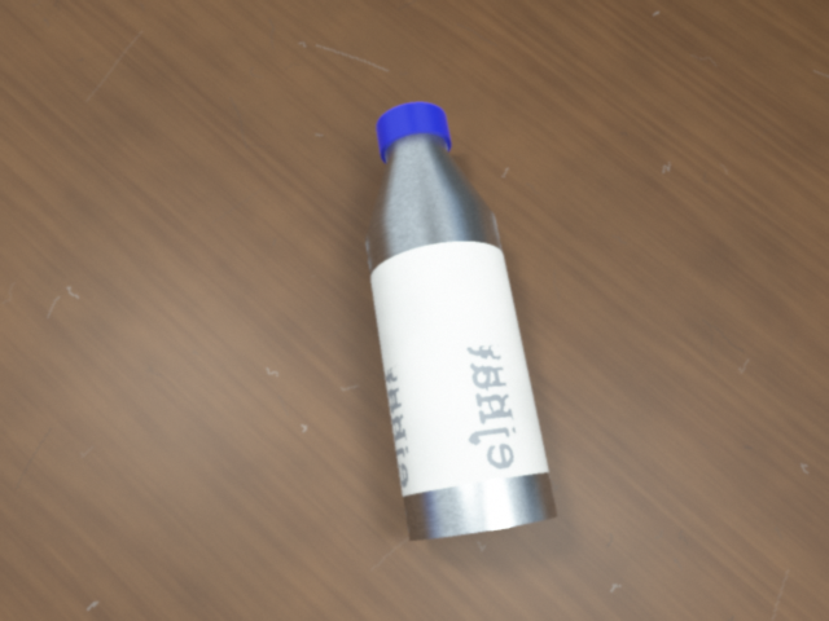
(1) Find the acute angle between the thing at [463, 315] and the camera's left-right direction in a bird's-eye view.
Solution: ~81 degrees
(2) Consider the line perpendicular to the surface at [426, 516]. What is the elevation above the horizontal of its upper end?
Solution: ~38 degrees
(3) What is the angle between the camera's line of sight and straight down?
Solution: ~18 degrees
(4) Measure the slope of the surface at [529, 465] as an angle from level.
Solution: ~37 degrees
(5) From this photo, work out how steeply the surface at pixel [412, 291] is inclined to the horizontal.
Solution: ~32 degrees
